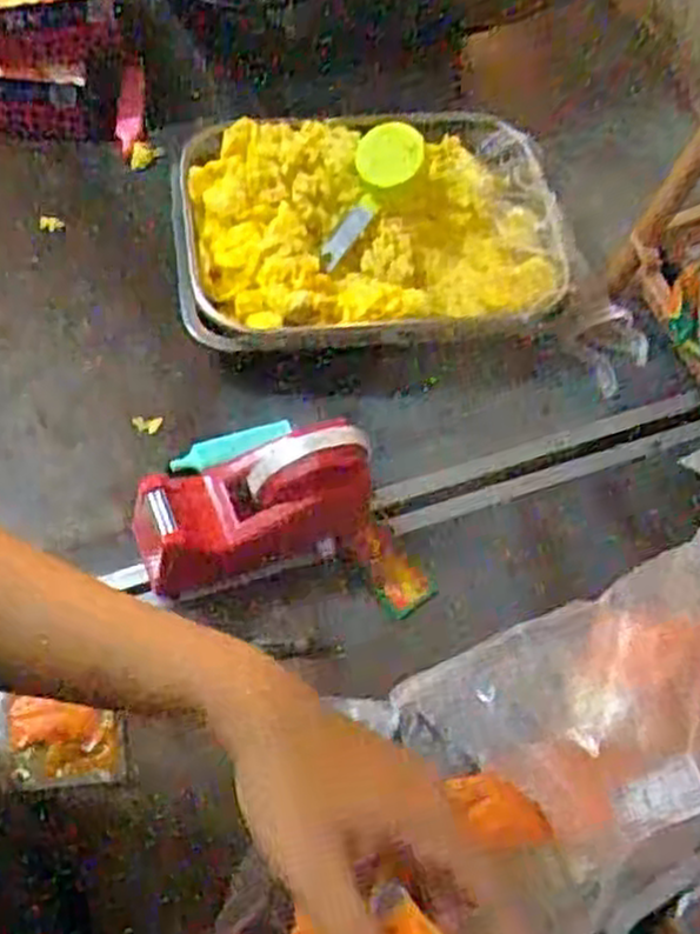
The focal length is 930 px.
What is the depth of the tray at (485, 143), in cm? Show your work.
Opposite edges: (175, 246), (570, 229)
Real span ≈ 31.8 cm
Span in pixels = √((570 − 175)² + (246 − 229)²) = 395 px
Depth = focal length × real span ÷ span in pixels = 930 × 31.8 ÷ 395 = 74.9 cm
